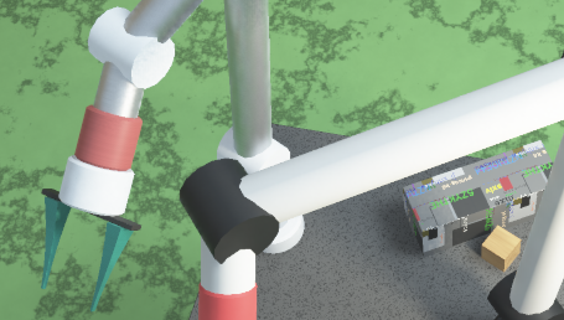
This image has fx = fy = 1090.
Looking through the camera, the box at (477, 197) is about 140 cm away.
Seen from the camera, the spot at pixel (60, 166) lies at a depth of 244 cm.
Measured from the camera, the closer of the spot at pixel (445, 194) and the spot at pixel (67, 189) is the spot at pixel (67, 189).
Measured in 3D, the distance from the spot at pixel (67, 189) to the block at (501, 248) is 57 cm.
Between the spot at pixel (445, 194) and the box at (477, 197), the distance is 4 cm.
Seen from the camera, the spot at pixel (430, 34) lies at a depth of 249 cm.
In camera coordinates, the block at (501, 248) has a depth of 140 cm.
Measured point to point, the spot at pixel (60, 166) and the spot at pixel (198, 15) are 49 cm apart.
